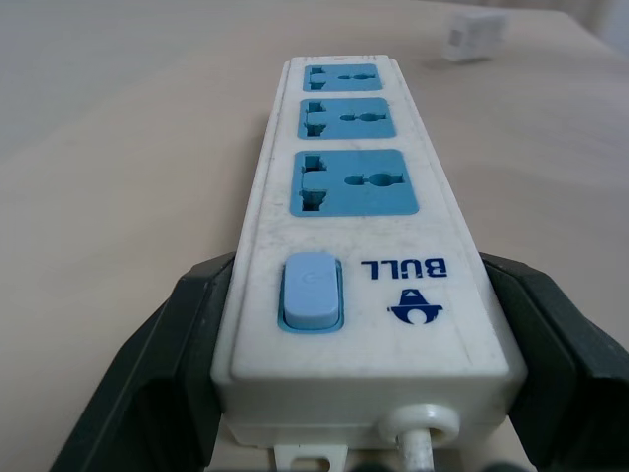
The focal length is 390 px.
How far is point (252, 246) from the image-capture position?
92mm

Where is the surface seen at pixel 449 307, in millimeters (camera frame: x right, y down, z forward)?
(26, 14, 76)

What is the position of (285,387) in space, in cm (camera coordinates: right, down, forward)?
(-0.5, 2.7, 6.9)

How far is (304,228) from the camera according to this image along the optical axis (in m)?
0.095

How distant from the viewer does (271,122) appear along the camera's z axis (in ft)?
0.465

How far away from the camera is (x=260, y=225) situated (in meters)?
0.097

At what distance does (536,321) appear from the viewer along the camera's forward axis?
0.067 m

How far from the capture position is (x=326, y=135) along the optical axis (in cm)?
13.2

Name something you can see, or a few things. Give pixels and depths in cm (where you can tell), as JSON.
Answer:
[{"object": "white charger", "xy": [473, 36], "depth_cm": 29.8}, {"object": "tan table", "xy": [117, 147]}, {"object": "power strip", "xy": [356, 237], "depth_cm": 9.2}, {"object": "blue switch", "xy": [312, 290], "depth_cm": 7.7}]

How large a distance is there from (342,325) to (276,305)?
0.045 feet

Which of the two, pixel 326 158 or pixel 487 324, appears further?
pixel 326 158

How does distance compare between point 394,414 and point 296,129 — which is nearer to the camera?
point 394,414

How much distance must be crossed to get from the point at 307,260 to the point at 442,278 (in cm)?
2.9

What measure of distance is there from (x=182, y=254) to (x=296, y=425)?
7.4 centimetres

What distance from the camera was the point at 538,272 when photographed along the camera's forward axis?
0.245 ft

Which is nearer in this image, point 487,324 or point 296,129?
point 487,324

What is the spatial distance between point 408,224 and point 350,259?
1.8 centimetres

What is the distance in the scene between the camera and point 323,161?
0.118m
